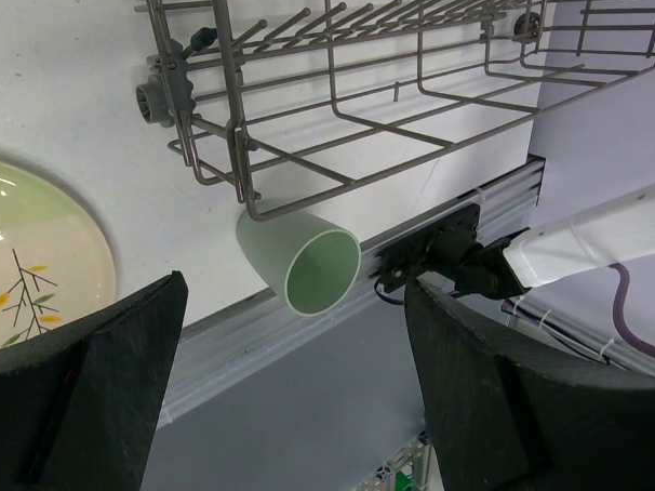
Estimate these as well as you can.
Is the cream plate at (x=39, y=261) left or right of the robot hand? Left, no doubt.
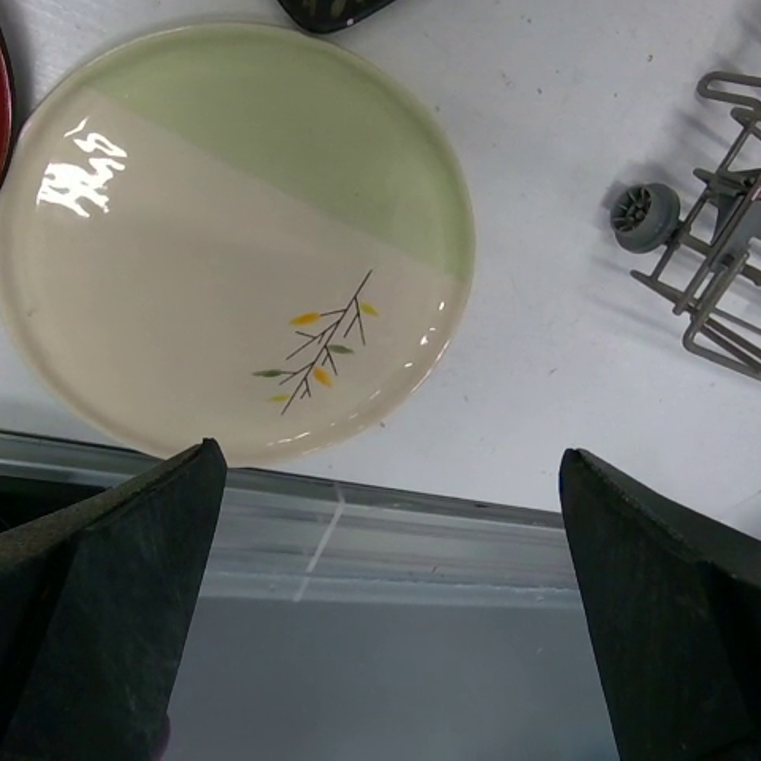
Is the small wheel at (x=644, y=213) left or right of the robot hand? Right, no doubt.
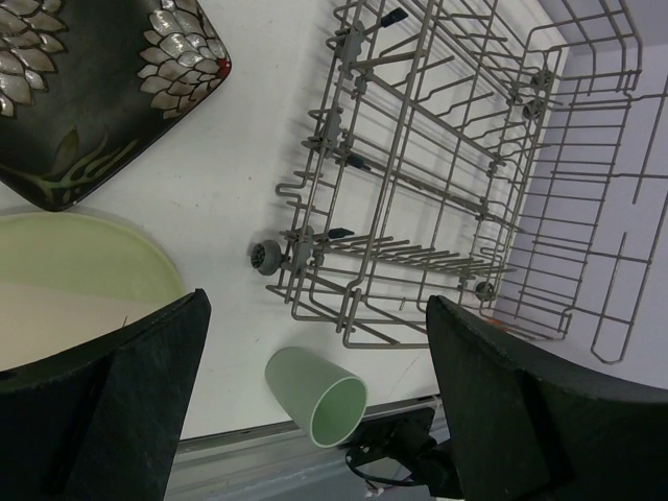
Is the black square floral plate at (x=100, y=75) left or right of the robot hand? Left, no doubt.
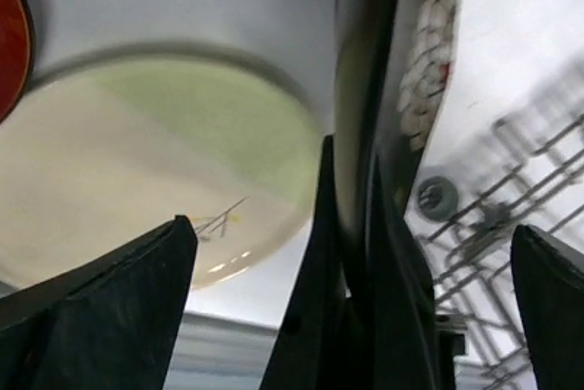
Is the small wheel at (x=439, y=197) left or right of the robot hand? Right, no doubt.
